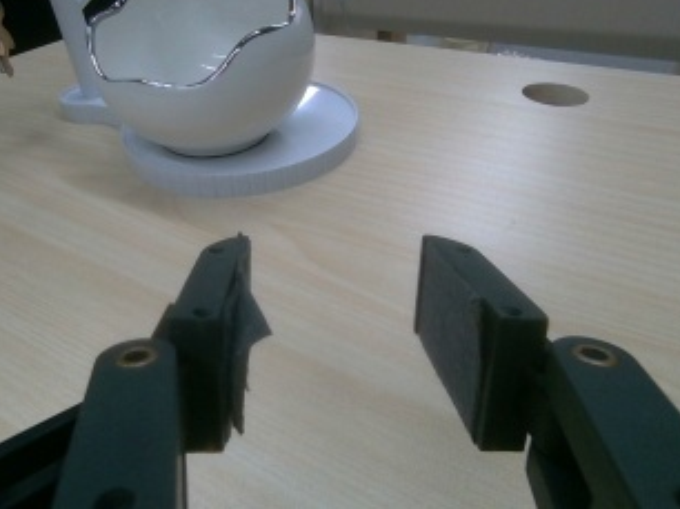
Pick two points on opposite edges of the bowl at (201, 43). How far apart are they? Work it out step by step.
Actual size ≈ 12.6 cm
Edges: (94, 65), (312, 65)
Size in the image = 312 − 94 = 218 px
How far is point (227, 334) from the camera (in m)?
0.077
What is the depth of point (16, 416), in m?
0.182
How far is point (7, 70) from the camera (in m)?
0.361
